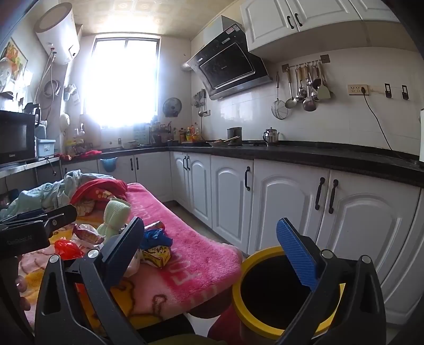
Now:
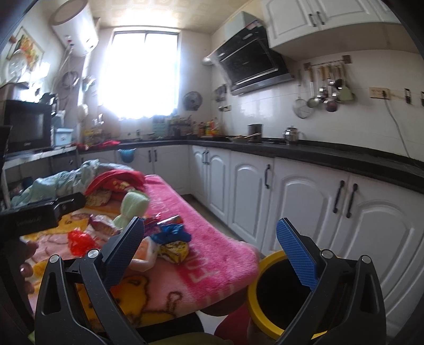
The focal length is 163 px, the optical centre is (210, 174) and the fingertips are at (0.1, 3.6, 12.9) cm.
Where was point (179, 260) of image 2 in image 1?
[162, 264]
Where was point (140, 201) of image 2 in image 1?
[122, 209]
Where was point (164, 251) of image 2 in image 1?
[147, 257]
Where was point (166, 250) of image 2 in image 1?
[148, 255]
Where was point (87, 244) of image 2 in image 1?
[74, 252]
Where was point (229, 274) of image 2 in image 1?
[212, 275]
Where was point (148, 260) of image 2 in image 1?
[132, 265]
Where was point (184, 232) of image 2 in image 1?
[166, 237]
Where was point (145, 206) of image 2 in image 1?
[127, 213]
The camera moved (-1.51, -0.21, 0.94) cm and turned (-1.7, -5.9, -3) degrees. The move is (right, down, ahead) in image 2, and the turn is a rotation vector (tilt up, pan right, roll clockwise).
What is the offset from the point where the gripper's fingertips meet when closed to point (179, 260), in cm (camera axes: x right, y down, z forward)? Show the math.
Match in image 1: (162, 264)
Lens distortion: too large to triangulate
Depth by eye ≈ 26.3 cm
Right of the camera ≈ -5.7 cm
Down from the camera ≈ 15.6 cm
From the fingertips = (right, down, depth) - fingertips = (-5.7, 15.6, 26.3) - (0.1, 3.6, 12.9) = (-5.8, 12.0, 13.4) cm
Between the fingers? no
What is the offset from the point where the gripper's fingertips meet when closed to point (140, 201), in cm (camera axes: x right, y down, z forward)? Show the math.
Match in image 1: (122, 209)
Lens distortion: too large to triangulate
Depth by eye ≈ 34.0 cm
Right of the camera ≈ -15.7 cm
Down from the camera ≈ 6.2 cm
From the fingertips = (right, down, depth) - fingertips = (-15.7, 6.2, 34.0) - (0.1, 3.6, 12.9) = (-15.8, 2.6, 21.1) cm
Between the fingers? no
